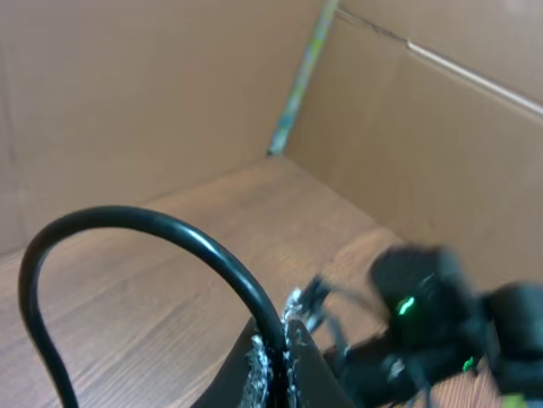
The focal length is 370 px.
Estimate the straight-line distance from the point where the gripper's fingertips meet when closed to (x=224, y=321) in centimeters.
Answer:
59.3

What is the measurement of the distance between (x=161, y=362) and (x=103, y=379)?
0.081 m

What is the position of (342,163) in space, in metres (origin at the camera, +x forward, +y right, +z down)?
(1.055, 0.204, -0.115)

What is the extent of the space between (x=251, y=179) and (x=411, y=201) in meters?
0.432

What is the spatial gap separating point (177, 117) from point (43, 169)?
26.5cm

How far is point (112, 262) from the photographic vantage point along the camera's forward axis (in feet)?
2.231

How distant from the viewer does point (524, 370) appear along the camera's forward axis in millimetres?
262

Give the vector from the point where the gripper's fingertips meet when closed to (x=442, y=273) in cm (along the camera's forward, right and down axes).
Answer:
(17.9, 12.8, 1.9)

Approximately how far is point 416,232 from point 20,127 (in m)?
0.898

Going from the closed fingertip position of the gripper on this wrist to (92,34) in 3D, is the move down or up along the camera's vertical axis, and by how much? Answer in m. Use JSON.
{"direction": "up", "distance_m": 0.277}

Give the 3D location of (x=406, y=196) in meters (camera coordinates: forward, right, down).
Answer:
(0.965, 0.359, -0.019)

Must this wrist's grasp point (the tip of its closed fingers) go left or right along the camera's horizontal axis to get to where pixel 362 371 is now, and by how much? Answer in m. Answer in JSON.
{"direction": "right", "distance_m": 0.078}

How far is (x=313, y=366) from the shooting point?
0.218ft

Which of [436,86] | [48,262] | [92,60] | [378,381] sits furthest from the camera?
[436,86]

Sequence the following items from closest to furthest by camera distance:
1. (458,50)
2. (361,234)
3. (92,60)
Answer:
(92,60)
(458,50)
(361,234)

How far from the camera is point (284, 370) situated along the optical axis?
0.263 ft

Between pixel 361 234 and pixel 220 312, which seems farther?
pixel 361 234

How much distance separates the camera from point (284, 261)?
81.1 cm

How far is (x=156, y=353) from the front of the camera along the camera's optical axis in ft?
1.891

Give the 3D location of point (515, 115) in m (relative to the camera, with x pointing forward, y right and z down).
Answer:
(0.758, 0.517, -0.188)

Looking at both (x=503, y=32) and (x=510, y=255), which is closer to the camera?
(x=503, y=32)

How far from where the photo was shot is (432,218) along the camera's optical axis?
94.2cm

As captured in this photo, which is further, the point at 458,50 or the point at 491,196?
the point at 491,196

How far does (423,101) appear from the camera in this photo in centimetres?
86.1

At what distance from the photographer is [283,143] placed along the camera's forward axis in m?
1.156

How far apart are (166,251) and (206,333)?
7.70 inches

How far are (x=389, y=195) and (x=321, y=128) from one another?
0.886 feet
